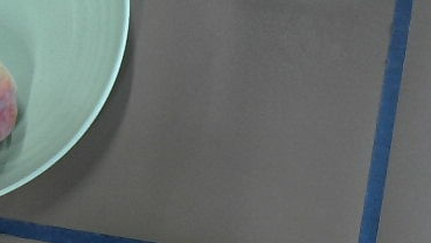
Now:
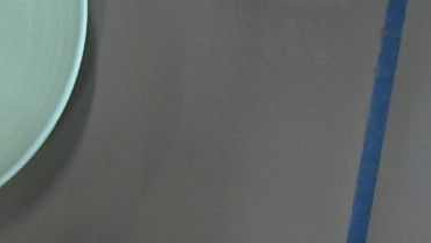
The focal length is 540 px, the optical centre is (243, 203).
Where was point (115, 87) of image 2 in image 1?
[149, 79]
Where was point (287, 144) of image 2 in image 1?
[307, 129]
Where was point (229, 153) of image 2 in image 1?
[253, 138]
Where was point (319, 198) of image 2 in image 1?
[336, 178]
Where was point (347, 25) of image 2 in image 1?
[360, 22]
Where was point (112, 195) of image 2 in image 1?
[147, 177]
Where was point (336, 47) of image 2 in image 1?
[350, 41]
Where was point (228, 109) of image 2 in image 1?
[252, 98]
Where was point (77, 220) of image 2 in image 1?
[115, 200]
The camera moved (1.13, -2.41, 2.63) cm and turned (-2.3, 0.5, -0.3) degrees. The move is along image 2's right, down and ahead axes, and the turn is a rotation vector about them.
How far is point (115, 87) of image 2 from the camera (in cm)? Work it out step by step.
In image 1: (149, 79)
Lens distortion: small
Corrected for the turn = (149, 79) rotated by (2.3, -0.5, 0.3) degrees = (144, 55)
Parallax in y = 55 − 87 = -32 px
Pixels from centre = 55 − 203 = -148 px
Depth = (focal length × move down − pixels from centre × move ahead) / parallax = (540 × (-2.41) − (-148) × 2.63) / (-32) = (-1301.4 − (-389.24)) / (-32) = -912.16 / (-32) = 28.5 cm
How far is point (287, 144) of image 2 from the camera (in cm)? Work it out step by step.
In image 1: (307, 129)
Lens distortion: small
Corrected for the turn = (307, 129) rotated by (2.3, -0.5, 0.3) degrees = (303, 107)
Parallax in y = 107 − 144 = -37 px
Pixels from centre = 107 − 203 = -96 px
Depth = (focal length × move down − pixels from centre × move ahead) / parallax = (540 × (-2.41) − (-96) × 2.63) / (-37) = (-1301.4 − (-252.48)) / (-37) = -1048.92 / (-37) = 28.3 cm
